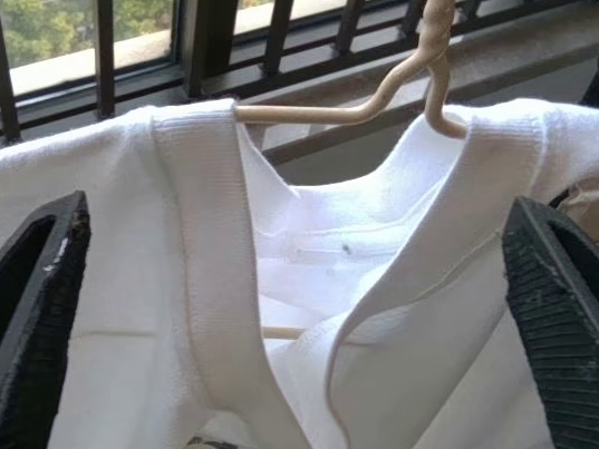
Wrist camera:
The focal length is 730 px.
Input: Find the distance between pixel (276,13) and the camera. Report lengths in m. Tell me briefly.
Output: In this image, the depth of pixel (276,13) is roughly 0.981 m.
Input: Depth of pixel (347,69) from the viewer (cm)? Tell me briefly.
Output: The z-distance from the camera to pixel (347,69) is 110.6 cm.
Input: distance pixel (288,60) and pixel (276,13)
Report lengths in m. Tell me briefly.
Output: Going straight from pixel (288,60) to pixel (276,13) covers 0.088 m.
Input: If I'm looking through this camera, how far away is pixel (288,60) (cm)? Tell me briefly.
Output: The distance from the camera to pixel (288,60) is 105.3 cm.
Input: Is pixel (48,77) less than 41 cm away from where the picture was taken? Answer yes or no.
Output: no
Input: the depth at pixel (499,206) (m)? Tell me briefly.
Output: Looking through the camera, pixel (499,206) is about 0.196 m away.
